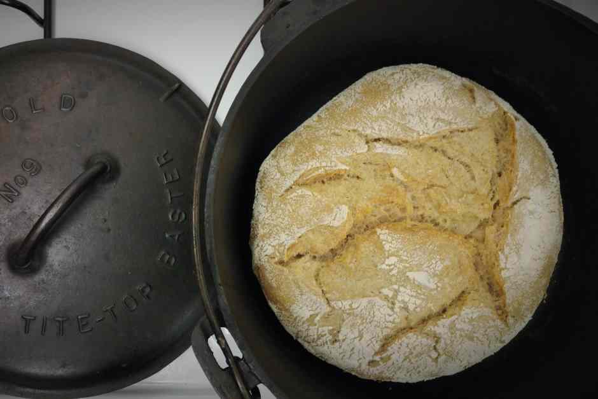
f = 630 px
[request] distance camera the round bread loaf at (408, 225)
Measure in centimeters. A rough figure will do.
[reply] Maybe 47cm.
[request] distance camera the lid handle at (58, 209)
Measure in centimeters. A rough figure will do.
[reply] Maybe 46cm.
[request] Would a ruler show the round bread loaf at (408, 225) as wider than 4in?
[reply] yes
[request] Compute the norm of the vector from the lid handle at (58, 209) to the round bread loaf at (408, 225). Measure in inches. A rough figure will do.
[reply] My estimate is 10in.
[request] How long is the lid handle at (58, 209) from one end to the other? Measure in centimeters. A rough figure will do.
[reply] I'd put the lid handle at (58, 209) at 11cm.
